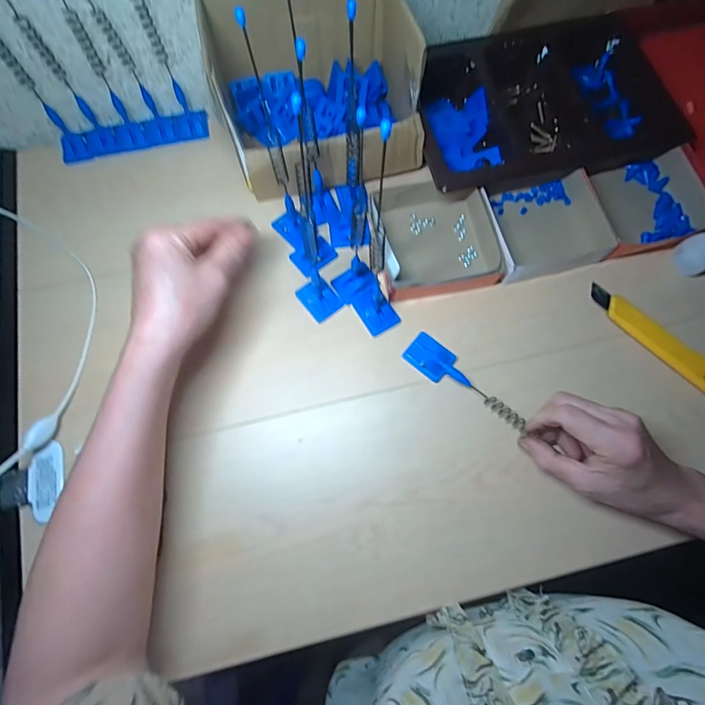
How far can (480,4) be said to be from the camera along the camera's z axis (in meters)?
0.464

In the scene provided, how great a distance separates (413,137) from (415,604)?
0.450 m

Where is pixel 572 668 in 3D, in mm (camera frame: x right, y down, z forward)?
(141, 203, 259)

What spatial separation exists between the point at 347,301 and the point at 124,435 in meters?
0.240

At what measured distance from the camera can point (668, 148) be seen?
44.8 centimetres

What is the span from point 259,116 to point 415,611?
0.527 m

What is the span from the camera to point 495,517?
377 millimetres

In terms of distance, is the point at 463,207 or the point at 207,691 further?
the point at 207,691

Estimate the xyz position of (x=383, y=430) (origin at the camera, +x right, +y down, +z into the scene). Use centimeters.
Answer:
(3.0, 7.6, 39.3)

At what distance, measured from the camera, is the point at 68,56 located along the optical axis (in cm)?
42.1

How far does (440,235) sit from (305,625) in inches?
15.85

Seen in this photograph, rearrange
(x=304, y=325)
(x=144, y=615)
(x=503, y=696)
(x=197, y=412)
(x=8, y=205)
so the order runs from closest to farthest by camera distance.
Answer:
(x=503, y=696) → (x=144, y=615) → (x=197, y=412) → (x=304, y=325) → (x=8, y=205)

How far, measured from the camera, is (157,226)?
1.012 ft

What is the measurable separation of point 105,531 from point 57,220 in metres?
0.381

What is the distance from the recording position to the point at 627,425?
1.023 ft

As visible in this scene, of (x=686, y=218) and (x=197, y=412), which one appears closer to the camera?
(x=197, y=412)

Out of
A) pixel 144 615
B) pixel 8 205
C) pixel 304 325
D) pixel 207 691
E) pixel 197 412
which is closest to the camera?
pixel 144 615

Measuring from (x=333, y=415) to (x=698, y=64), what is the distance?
647mm

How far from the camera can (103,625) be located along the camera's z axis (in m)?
0.245

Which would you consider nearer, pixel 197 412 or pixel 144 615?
pixel 144 615

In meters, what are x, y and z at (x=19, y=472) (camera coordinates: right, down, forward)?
(-0.306, 0.110, 0.370)

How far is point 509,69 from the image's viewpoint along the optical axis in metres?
0.502

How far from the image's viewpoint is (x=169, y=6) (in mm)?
402
